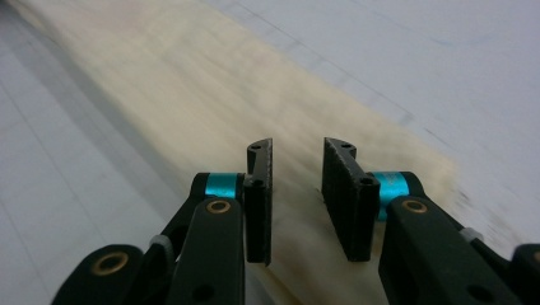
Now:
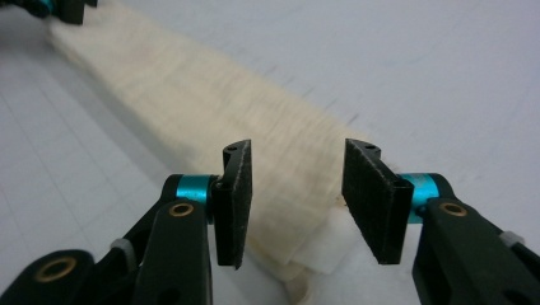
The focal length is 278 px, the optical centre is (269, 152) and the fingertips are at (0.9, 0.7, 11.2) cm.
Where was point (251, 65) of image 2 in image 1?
[267, 37]
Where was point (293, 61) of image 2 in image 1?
[321, 35]
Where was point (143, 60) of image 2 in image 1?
[128, 25]
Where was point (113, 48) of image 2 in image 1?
[83, 4]
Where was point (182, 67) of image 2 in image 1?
[184, 40]
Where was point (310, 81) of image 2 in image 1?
[344, 66]
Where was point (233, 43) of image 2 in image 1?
[242, 5]
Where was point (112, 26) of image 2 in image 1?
out of view
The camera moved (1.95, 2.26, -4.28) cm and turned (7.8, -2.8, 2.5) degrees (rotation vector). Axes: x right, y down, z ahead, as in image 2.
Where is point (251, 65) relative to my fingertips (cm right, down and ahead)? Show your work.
In image 1: (267, 37)
Lens distortion: small
With the camera's turn undone = (267, 37) rotated by (-7.8, 2.8, -2.5) degrees = (276, 79)
Shift in x = 276 - 251 = 25 px
Pixels from centre = 276 - 269 = 7 px
Depth = (focal length * move right - pixels from centre * move ahead) / shift = (278 * 1.95 - 7 * (-4.28)) / 25 = (542.1 - (-29.96)) / 25 = 572.06 / 25 = 22.9 cm
Right of the camera = (x - centre x) * depth / focal length = (251 - 269) * 22.9 / 278 = -1.5 cm
Down from the camera = (y - centre y) * depth / focal length = (65 - 152) * 22.9 / 278 = -7.2 cm
From the fingertips = (right, down, depth) - fingertips = (-1.5, -7.2, 22.9) - (0.9, 0.7, 11.2) = (-2.4, -7.9, 11.7) cm
Would closing now pinch that exact spot? no
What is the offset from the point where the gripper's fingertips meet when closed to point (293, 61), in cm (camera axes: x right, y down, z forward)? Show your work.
In image 1: (321, 35)
Lens distortion: small
With the camera's turn undone = (321, 35) rotated by (-7.8, 2.8, -2.5) degrees = (328, 74)
Shift in x = 328 - 293 = 35 px
Pixels from centre = 328 - 269 = 59 px
Depth = (focal length * move right - pixels from centre * move ahead) / shift = (278 * 1.95 - 59 * (-4.28)) / 35 = (542.1 - (-252.52)) / 35 = 794.62 / 35 = 22.7 cm
Right of the camera = (x - centre x) * depth / focal length = (293 - 269) * 22.7 / 278 = 2.0 cm
Down from the camera = (y - centre y) * depth / focal length = (61 - 152) * 22.7 / 278 = -7.4 cm
From the fingertips = (right, down, depth) - fingertips = (2.0, -7.4, 22.7) - (0.9, 0.7, 11.2) = (1.1, -8.1, 11.5) cm
Would closing now pinch that exact spot? no
